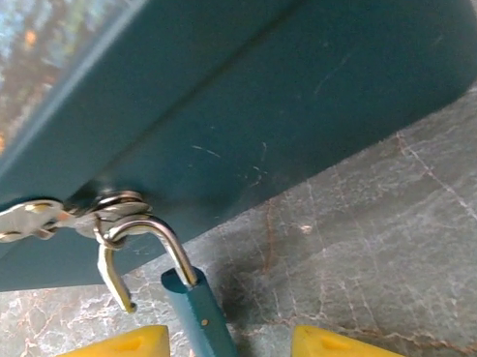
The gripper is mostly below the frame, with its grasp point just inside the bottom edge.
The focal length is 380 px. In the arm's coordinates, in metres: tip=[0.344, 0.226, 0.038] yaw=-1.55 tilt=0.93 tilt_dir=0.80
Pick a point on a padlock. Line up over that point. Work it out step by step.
Padlock: at (199, 315)
Going straight down, the gripper lands at: (282, 331)
Error right in the image ≈ -0.013 m
Error up in the image ≈ 0.005 m
Image right, in the arm's axes = (cos(yaw), sin(yaw)) = (cos(-1.55), sin(-1.55)) = (0.021, -1.000)
Image up, in the arm's axes = (-sin(yaw), cos(yaw)) = (1.000, 0.021)
Move = error right · image right + error up · image up = -0.013 · (0.021, -1.000) + 0.005 · (1.000, 0.021) = (0.005, 0.013) m
Target = tip + move = (0.344, 0.226) + (0.005, 0.013) = (0.349, 0.239) m
Distance to move = √(0.005² + 0.013²) = 0.014 m
Already lined up (within 0.02 m)? 0.014 < 0.02, so yes
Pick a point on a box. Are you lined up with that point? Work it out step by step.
Box: at (304, 88)
Going straight down, the gripper lands at: (282, 331)
Error right in the image ≈ 0.033 m
Error up in the image ≈ 0.050 m
Image right, in the arm's axes = (cos(yaw), sin(yaw)) = (cos(-1.55), sin(-1.55)) = (0.021, -1.000)
Image up, in the arm's axes = (-sin(yaw), cos(yaw)) = (1.000, 0.021)
Move = error right · image right + error up · image up = 0.033 · (0.021, -1.000) + 0.050 · (1.000, 0.021) = (0.051, -0.032) m
Target = tip + move = (0.344, 0.226) + (0.051, -0.032) = (0.395, 0.194) m
Distance to move = √(0.051² + (-0.032)²) = 0.060 m
Lined up (within 0.02 m)? 0.060 ≥ 0.02, so no
